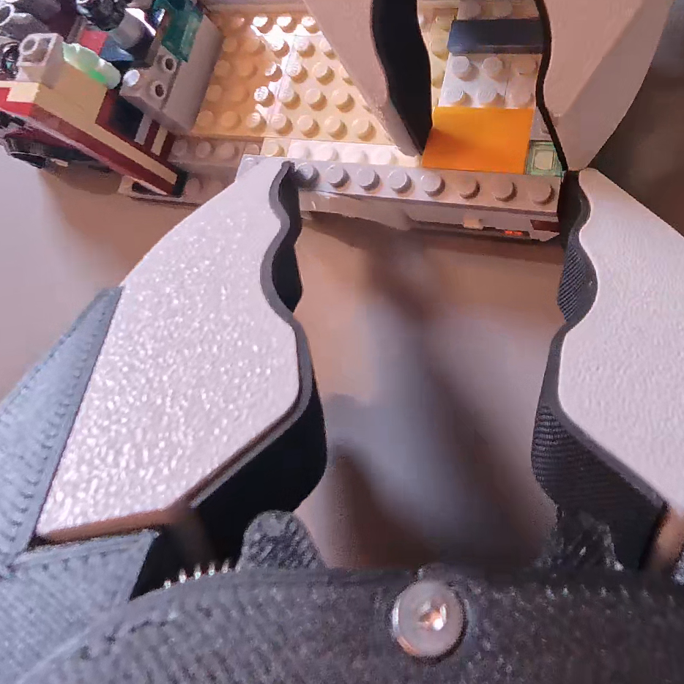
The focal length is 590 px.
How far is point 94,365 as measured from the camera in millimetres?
86

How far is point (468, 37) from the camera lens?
0.13m

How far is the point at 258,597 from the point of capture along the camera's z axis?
0.06 m

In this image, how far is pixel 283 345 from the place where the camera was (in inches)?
3.35

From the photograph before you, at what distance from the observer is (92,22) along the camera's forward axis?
0.466ft

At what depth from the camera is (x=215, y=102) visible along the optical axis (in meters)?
0.16
